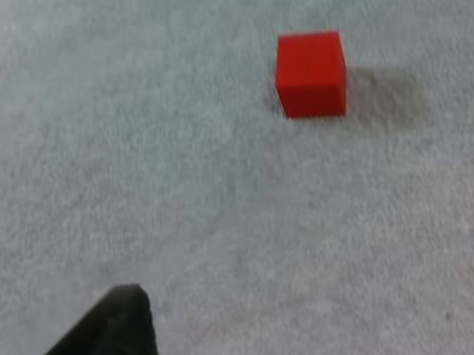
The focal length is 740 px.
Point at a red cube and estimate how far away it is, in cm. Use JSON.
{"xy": [309, 60], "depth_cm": 45.1}
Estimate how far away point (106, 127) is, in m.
0.504
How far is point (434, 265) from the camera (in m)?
0.413
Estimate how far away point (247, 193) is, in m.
0.458
